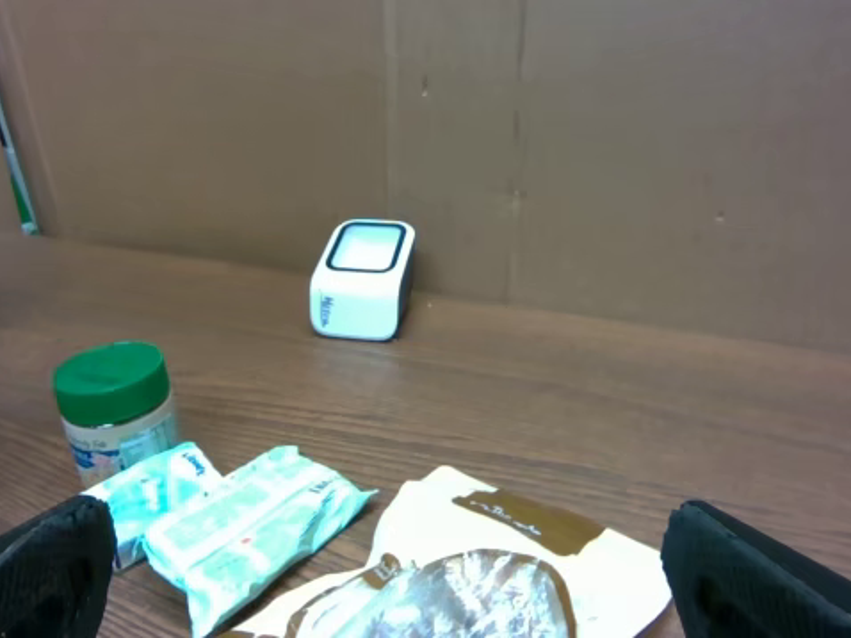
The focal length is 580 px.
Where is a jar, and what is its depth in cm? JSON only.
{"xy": [111, 380], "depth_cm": 34.9}
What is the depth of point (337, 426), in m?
0.441
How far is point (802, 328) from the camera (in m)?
0.534
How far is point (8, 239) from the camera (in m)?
0.932
